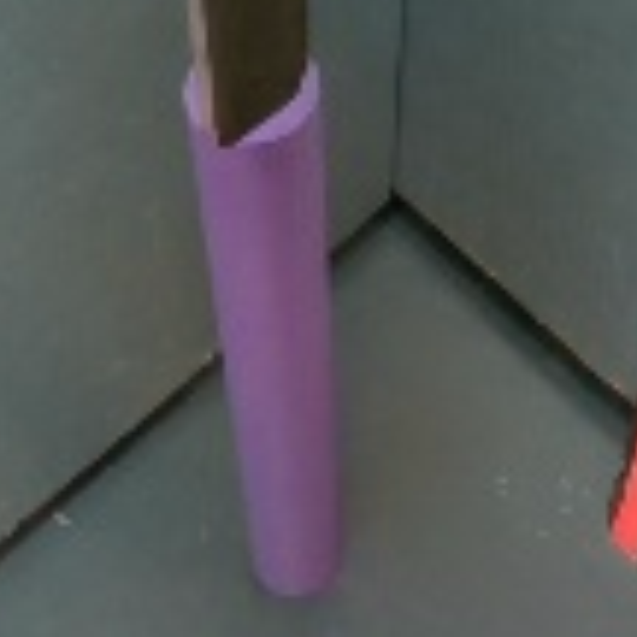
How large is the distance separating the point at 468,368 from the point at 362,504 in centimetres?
6.6

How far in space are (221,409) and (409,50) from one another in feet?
0.486

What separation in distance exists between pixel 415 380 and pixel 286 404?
0.117 m

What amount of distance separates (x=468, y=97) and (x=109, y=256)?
6.51 inches

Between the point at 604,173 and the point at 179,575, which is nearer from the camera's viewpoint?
the point at 179,575

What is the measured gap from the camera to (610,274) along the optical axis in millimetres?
358

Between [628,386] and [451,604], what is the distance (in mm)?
96

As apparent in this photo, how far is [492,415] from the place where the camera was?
14.27 inches

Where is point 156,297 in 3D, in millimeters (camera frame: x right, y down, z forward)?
(-59, -5, 348)

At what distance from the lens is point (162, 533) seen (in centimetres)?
34.1

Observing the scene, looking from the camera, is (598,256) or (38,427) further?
(598,256)

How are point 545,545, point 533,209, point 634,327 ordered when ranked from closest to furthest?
1. point 545,545
2. point 634,327
3. point 533,209

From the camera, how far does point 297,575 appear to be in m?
0.315

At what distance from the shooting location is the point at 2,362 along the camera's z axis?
0.307 m

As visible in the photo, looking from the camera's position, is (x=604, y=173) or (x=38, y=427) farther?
(x=604, y=173)

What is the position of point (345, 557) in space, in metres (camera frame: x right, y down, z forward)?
(0.010, 0.065, 0.332)

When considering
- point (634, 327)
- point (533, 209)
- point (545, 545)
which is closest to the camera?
point (545, 545)

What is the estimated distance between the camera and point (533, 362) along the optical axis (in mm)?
375

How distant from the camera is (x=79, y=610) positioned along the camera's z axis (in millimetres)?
326

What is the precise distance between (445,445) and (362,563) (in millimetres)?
52

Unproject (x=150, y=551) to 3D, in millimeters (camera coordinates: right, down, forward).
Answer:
(-61, 64, 337)

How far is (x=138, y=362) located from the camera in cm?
35.5

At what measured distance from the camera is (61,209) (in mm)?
300
